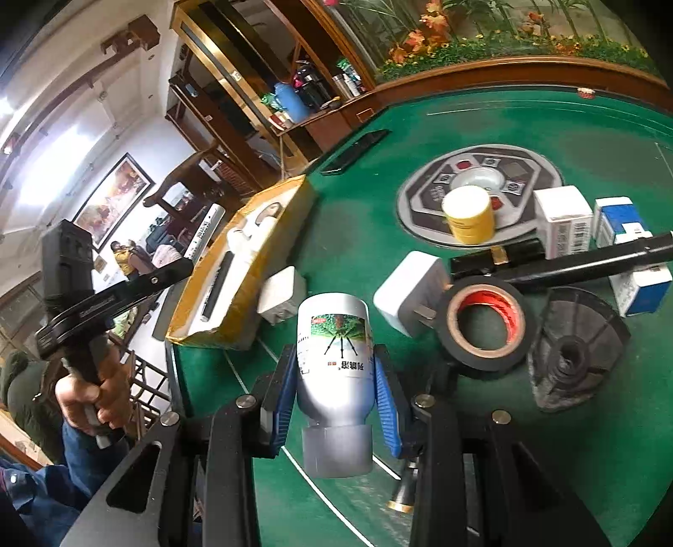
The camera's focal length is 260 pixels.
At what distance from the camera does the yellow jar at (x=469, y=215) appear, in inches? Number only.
6.9
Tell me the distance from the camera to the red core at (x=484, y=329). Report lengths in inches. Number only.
5.8
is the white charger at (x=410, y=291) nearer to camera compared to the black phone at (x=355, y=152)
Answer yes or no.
yes
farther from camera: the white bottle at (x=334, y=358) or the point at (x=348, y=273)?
point at (x=348, y=273)
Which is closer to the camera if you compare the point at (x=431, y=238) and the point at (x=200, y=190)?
point at (x=431, y=238)
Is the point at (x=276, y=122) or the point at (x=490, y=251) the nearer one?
point at (x=490, y=251)
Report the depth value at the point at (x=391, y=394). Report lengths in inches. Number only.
3.2
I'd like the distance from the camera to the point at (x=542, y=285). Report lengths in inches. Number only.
4.8
